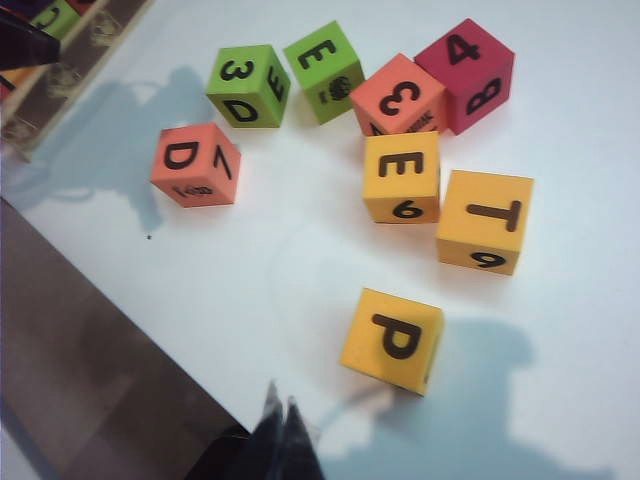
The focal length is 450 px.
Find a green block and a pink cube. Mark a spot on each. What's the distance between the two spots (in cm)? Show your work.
Green block: pixel (250, 82), depth ≈ 38.1 cm
Pink cube: pixel (467, 60), depth ≈ 33.0 cm
Gap in the image plane ≈ 16.5 cm
Depth gap = 38.1 - 33.0 = 5.1 cm
Total distance = sqrt(gap in the image plane^2 + depth gap^2) = sqrt(16.5^2 + 5.1^2) = 17.3 cm
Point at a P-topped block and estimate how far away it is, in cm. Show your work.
Pixel: (394, 334)
Opposite edges: (350, 329), (435, 352)
Apparent span = sqrt((435 - 350)^2 + (352 - 329)^2) = 88 px
Actual span ≈ 5.2 cm
Depth = focal length * actual span / apparent span = 450 * 5.2 / 88 = 26.6 cm
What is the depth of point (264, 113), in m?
0.402
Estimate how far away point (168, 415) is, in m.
1.155
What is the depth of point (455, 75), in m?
0.329
